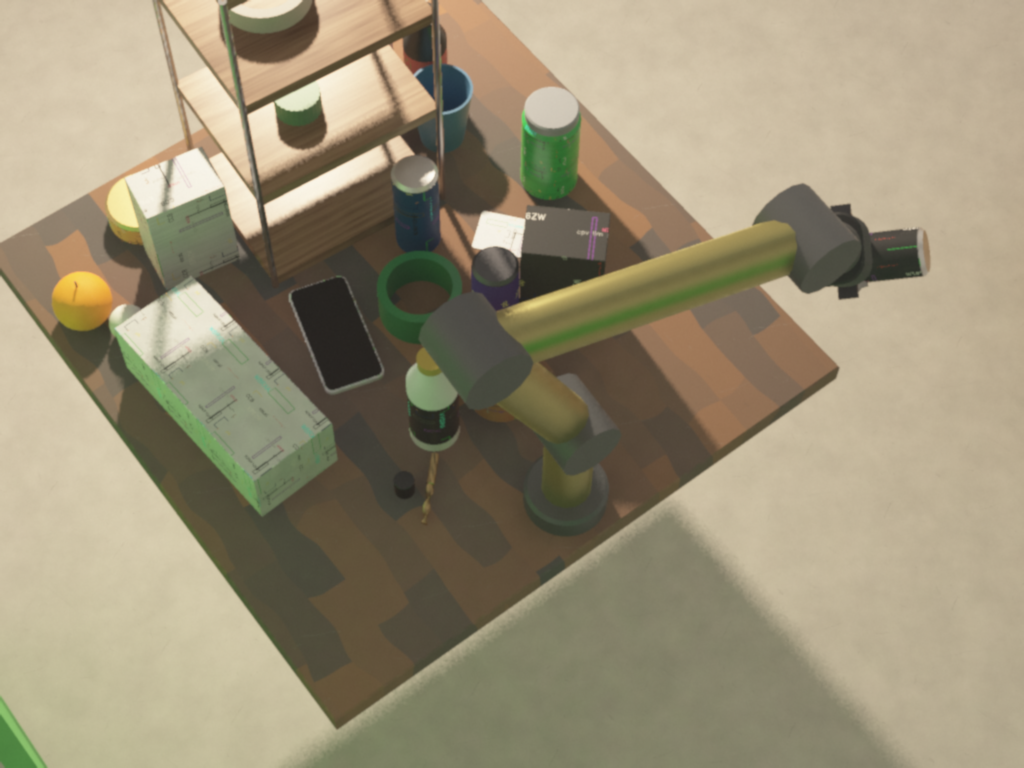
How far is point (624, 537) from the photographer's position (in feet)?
9.565

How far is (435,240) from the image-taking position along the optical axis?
213.8 cm

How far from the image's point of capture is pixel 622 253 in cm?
215.7

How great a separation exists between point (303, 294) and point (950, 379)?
136.8 cm

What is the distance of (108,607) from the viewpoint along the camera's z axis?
2847 mm

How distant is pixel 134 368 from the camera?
2.043 meters

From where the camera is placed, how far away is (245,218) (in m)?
2.158

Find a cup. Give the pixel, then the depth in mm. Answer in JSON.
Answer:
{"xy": [452, 105], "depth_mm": 2228}

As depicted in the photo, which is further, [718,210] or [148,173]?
[718,210]

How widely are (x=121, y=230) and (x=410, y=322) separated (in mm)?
369

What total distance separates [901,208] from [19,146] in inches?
62.34

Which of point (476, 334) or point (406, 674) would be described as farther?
point (406, 674)

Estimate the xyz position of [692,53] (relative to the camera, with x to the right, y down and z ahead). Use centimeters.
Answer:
(33.7, -61.7, 340.8)

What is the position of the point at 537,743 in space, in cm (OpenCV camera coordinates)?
(3.8, 54.1, 274.6)

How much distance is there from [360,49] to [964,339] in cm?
155.8

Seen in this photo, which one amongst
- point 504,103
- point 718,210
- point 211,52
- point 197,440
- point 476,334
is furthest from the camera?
point 718,210

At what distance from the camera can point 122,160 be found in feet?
10.736

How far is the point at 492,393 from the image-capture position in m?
1.588
